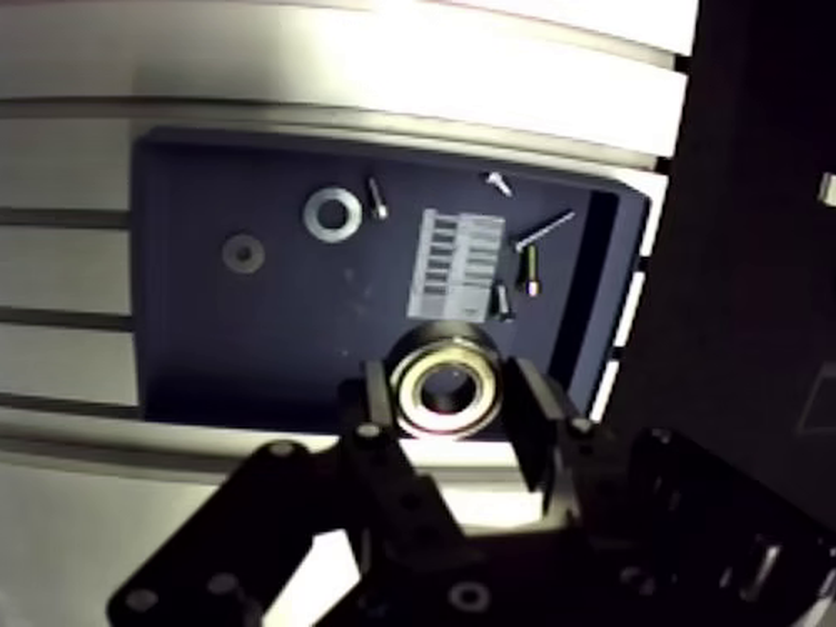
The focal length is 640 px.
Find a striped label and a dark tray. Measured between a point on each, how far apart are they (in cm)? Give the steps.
Striped label: at (458, 264), depth: about 27.5 cm
Dark tray: at (217, 352), depth: about 28.8 cm
Gap across the image: about 11.4 cm
Depth gap = 28.8 - 27.5 = 1.3 cm
Total distance = sqrt(gap across the image^2 + depth gap^2) = sqrt(11.4^2 + 1.3^2) = 11.5 cm
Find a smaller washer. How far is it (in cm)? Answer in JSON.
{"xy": [244, 254], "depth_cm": 26.9}
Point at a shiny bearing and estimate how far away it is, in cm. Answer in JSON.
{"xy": [453, 387], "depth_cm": 18.4}
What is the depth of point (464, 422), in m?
0.179
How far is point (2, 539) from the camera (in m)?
0.328
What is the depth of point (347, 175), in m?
0.257
